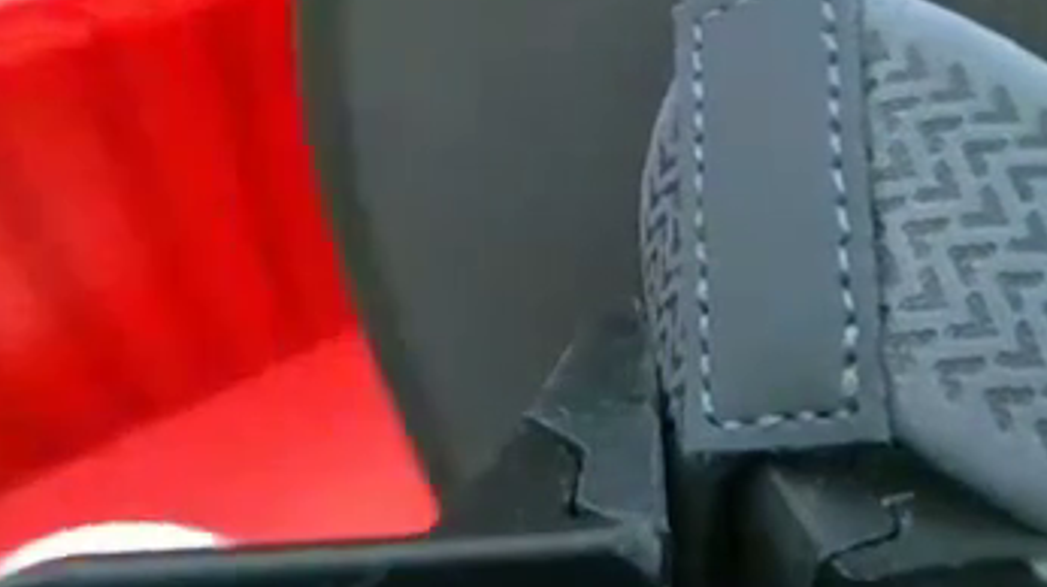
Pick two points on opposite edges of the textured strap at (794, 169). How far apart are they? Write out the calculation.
Real size ≈ 1.5 cm
Endpoints: (681, 176), (865, 165)
Size in pixels = √((865 - 681)² + (176 - 165)²) = 184 px
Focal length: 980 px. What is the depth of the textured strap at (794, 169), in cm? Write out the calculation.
Depth = focal length × real size / size in pixels = 980 × 1.5 / 184 = 8.0 cm
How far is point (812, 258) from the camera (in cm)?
7.8
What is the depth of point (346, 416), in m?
0.380
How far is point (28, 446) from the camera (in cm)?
33.2
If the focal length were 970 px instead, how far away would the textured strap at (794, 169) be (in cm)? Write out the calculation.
Depth = focal length × real size / size in pixels = 970 × 1.5 / 184 = 7.9 cm
